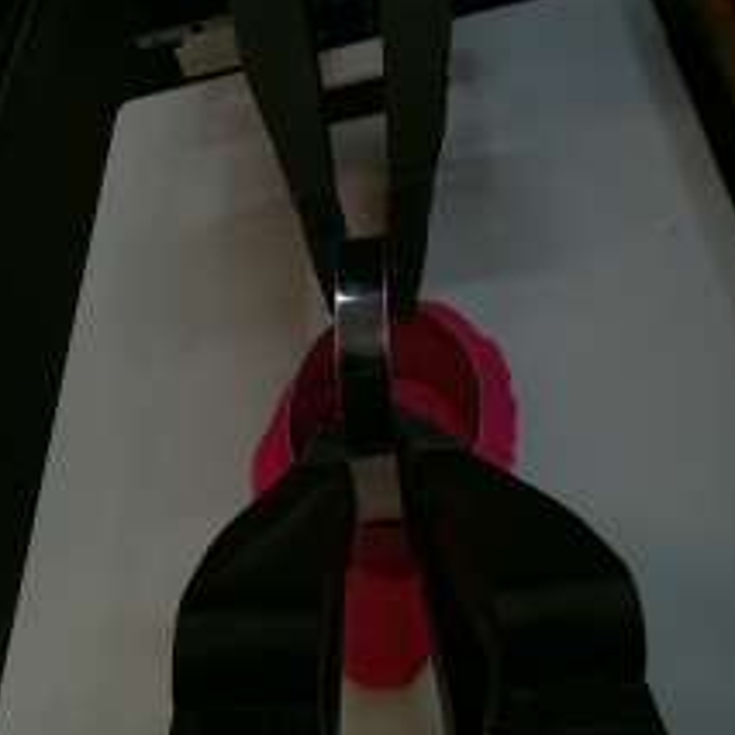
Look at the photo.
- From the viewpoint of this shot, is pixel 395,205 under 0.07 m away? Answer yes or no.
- no
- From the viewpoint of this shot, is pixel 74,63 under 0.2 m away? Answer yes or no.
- no
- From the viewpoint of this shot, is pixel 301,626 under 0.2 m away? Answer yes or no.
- yes
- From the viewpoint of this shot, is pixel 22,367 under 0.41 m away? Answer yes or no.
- yes
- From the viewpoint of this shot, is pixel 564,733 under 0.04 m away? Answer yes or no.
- no
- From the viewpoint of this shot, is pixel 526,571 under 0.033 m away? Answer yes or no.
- no
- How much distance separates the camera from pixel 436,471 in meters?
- 0.107 m
